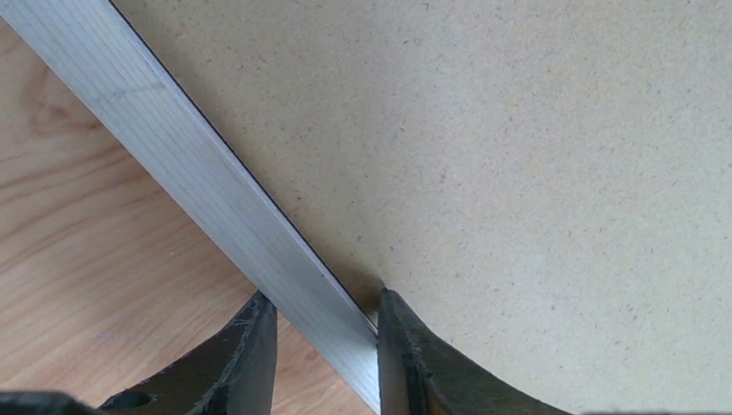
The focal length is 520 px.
Tell me how far into the scene the spot at [560, 14] sits, measured from the camera. Tell me briefly.

Depth: 5.4 in.

which is deeper the spot at [660, 294] or the spot at [425, 58]
Tell me briefly.

That's the spot at [660, 294].

Ranking the spot at [720, 1] and the spot at [73, 34] by distance from the camera, which comes out farther? Tell me briefly.

I think the spot at [720, 1].

Looking at this photo, is the spot at [731, 121] or the spot at [657, 355] farther from where the picture was taken? Tell me briefly.

Farther: the spot at [657, 355]

What is the direct line distance between the spot at [660, 294] and the spot at [731, 121]? Tell me briefly.

Around 2.4 in.

